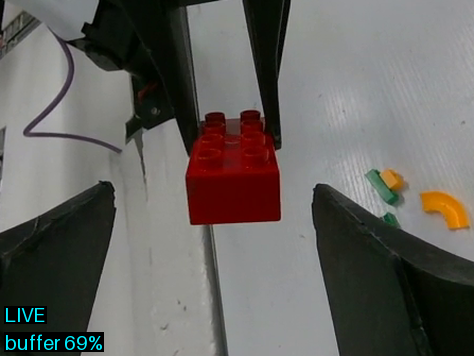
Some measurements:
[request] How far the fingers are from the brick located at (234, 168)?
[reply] 1.4 centimeters
